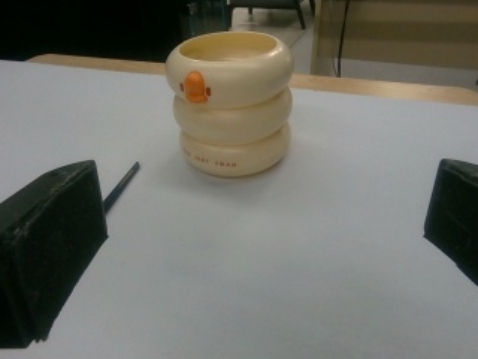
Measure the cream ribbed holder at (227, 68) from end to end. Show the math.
Real size ≈ 12.7 cm
Edge pixels: (230, 32), (230, 175)
Size in pixels = 175 − 32 = 143 px
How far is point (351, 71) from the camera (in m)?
2.262
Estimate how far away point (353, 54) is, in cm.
145.9
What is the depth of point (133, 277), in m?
0.209
